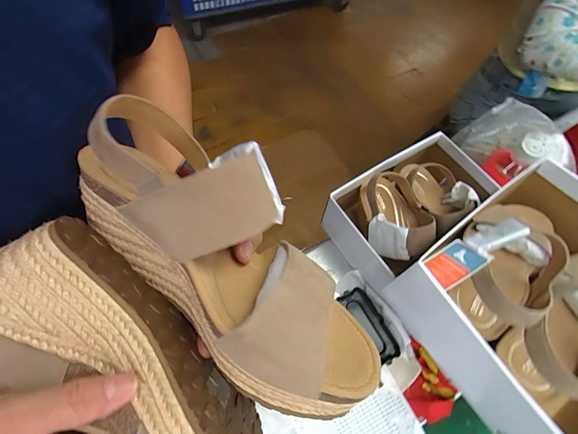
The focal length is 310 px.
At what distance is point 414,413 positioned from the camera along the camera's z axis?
42.5cm

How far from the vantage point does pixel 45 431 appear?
0.15 meters

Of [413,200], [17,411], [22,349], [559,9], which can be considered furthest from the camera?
[559,9]

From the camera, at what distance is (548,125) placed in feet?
1.60

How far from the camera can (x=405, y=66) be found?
75.49 inches

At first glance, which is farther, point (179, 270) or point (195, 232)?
point (179, 270)

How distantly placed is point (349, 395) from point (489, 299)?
191 millimetres

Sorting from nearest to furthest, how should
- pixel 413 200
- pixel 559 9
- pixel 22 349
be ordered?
pixel 22 349, pixel 413 200, pixel 559 9

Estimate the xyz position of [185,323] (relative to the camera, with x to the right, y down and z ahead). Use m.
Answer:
(-0.073, 0.075, 0.216)

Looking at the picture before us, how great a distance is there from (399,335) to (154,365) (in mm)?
368

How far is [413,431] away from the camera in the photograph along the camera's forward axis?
16.62 inches

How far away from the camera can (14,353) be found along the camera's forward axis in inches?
6.78

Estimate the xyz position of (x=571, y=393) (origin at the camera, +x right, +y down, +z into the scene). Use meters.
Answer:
(0.220, 0.137, 0.243)

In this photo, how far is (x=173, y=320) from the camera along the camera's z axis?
0.681 ft

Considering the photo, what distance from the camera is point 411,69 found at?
6.235ft

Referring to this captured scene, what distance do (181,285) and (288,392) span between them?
9.6 cm

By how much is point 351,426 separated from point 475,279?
274mm

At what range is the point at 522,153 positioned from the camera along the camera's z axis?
0.45 meters

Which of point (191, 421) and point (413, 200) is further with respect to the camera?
point (413, 200)

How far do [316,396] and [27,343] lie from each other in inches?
6.55

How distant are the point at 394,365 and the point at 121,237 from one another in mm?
423

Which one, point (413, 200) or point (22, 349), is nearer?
point (22, 349)

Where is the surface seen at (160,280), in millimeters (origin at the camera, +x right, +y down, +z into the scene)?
(-90, 44, 214)
